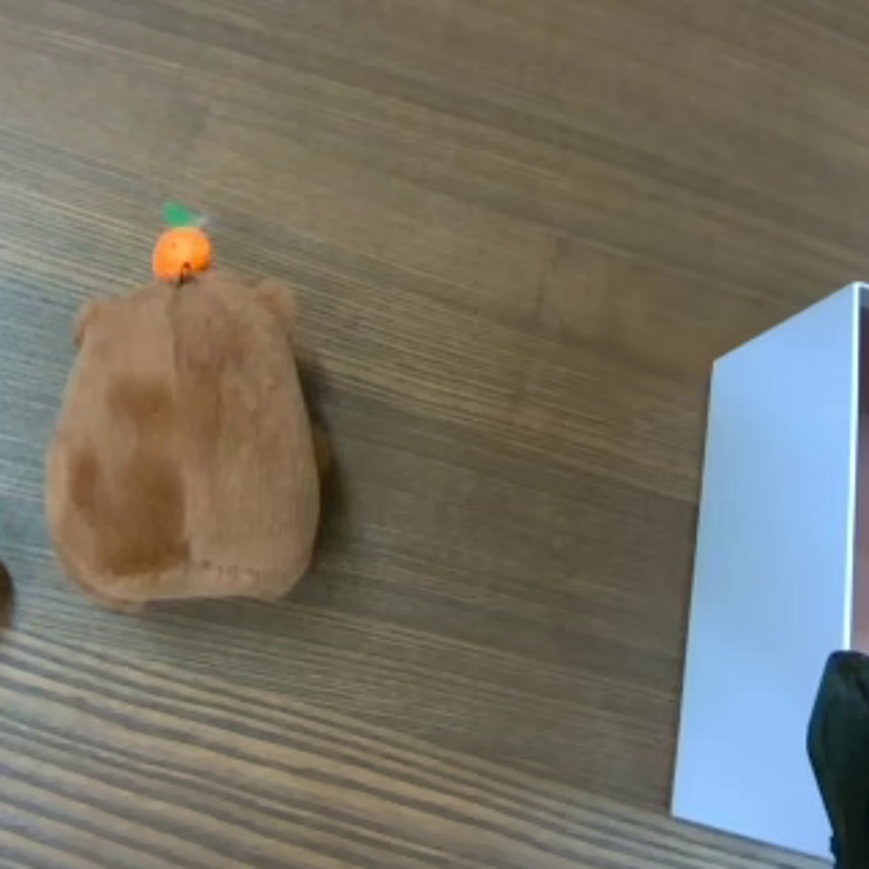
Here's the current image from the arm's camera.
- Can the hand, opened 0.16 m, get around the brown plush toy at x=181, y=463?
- Yes.
